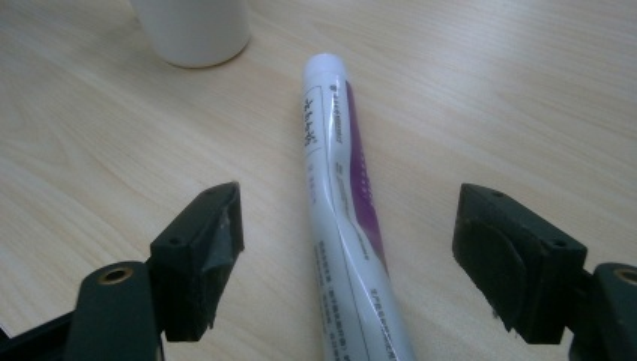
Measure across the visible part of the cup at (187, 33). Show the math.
Actual size ≈ 6.6 cm
Endpoints: (146, 33), (248, 33)
Size in the image = 248 - 146 = 102 px
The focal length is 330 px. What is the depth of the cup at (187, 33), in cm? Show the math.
Depth = focal length * actual size / size in the image = 330 * 6.6 / 102 = 21.4 cm
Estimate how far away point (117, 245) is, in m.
0.150
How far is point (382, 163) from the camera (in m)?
0.178
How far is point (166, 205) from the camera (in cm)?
16.2
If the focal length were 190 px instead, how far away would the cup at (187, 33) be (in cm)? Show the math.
Depth = focal length * actual size / size in the image = 190 * 6.6 / 102 = 12.3 cm
